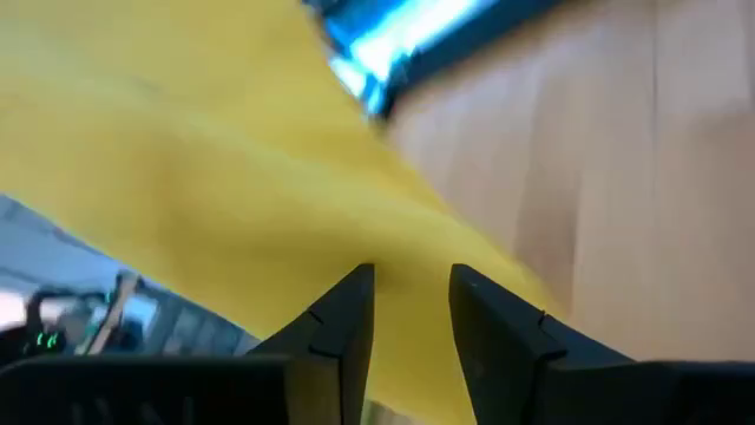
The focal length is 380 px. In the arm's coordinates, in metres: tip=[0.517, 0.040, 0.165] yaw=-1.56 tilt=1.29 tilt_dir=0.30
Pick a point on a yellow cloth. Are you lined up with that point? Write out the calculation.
Yellow cloth: pixel (214, 177)
Spot straight below the gripper: (420, 285)
Offset right in the image ≈ -0.036 m
Offset up in the image ≈ 0.032 m
Image right, in the arm's axes = (cos(yaw), sin(yaw)) = (cos(-1.56), sin(-1.56)) = (0.011, -1.000)
Image up, in the arm's axes = (-sin(yaw), cos(yaw)) = (1.000, 0.011)
Move = offset right × image right + offset up × image up = -0.036 × (0.011, -1.000) + 0.032 × (1.000, 0.011) = (0.032, 0.036) m
Goal = tip + move = (0.517, 0.040) + (0.032, 0.036) = (0.549, 0.076) m
Distance to move = √(0.032² + 0.036²) = 0.048 m
Lined up (within 0.02 m)? 0.048 ≥ 0.02, so no
